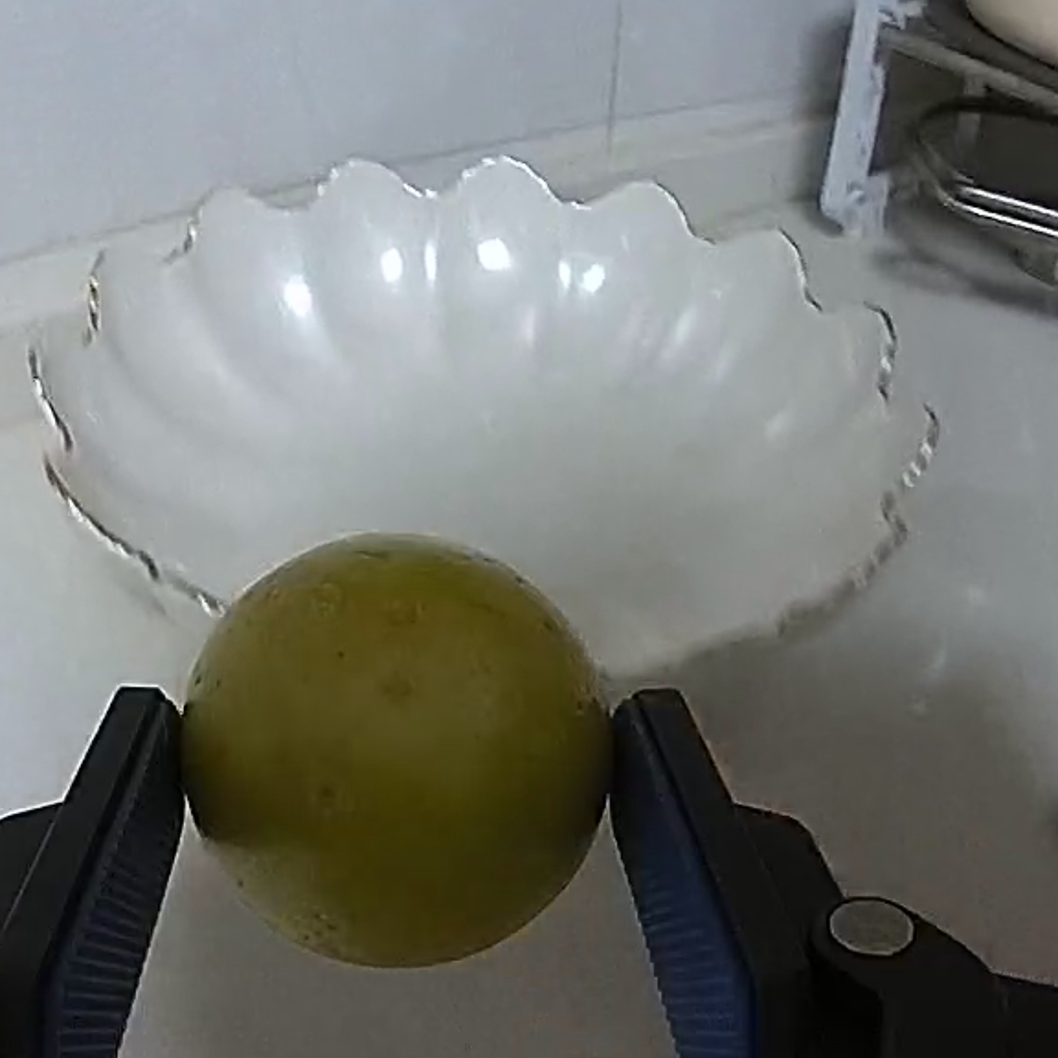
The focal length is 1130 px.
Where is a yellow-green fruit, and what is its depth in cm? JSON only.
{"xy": [392, 715], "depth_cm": 10.1}
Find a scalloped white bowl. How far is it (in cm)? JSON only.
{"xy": [607, 399], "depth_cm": 43.6}
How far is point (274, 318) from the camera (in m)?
0.444
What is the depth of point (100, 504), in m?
0.320
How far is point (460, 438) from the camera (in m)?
0.424
